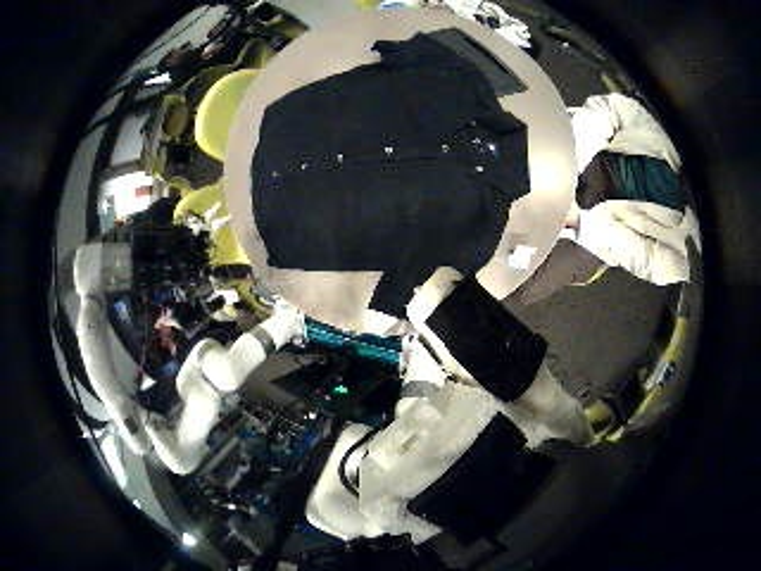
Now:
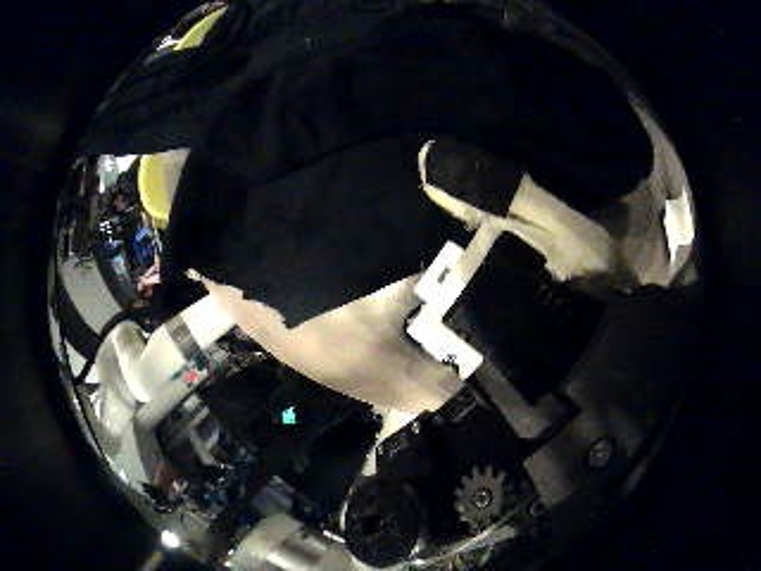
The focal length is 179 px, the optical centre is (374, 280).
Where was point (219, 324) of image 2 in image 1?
[289, 331]
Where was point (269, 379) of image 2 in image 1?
[323, 370]
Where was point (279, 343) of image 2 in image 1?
[353, 316]
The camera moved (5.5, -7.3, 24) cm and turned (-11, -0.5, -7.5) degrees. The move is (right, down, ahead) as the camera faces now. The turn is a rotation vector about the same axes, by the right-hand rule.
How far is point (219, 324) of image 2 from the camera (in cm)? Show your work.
In image 1: (289, 331)
Lens distortion: too large to triangulate
Depth ≈ 30.0 cm
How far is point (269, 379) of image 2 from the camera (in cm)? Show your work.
In image 1: (323, 370)
Lens distortion: too large to triangulate
Depth ≈ 36.1 cm
